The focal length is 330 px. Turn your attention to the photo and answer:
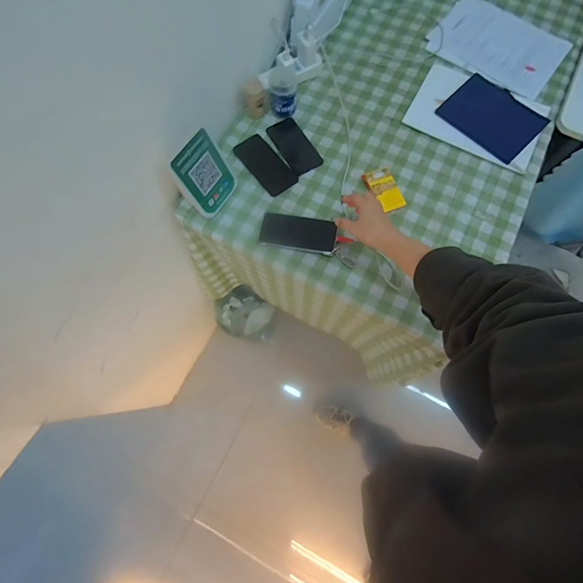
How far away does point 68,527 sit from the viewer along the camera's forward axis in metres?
1.153

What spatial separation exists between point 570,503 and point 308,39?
3.018 feet

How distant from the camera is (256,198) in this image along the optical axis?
0.708 meters

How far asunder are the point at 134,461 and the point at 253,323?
70.1cm

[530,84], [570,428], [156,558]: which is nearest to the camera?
[570,428]

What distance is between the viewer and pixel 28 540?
113.5 cm

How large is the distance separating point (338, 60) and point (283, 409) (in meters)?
1.347

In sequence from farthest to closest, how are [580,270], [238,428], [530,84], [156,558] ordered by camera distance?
[238,428] > [156,558] > [580,270] > [530,84]

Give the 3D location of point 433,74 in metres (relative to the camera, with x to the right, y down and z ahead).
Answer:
(0.345, -0.528, 0.801)

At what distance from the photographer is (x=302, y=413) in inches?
60.83

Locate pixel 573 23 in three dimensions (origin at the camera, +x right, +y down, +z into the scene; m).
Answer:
(0.715, -0.679, 0.833)

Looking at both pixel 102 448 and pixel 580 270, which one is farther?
pixel 102 448

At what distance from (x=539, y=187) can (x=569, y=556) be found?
1.043 meters

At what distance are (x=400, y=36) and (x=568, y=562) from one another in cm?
106.0

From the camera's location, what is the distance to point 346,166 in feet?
2.431

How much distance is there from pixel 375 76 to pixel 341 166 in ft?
0.911

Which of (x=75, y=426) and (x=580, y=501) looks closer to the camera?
(x=580, y=501)

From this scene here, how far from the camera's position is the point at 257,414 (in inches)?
59.07

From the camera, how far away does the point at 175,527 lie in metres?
1.181

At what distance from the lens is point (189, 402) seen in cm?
139.9

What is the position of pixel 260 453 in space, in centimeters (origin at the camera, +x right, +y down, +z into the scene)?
(-13.5, 70.4, 142.7)

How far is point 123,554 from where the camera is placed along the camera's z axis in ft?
3.680

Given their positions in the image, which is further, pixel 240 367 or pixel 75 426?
pixel 240 367
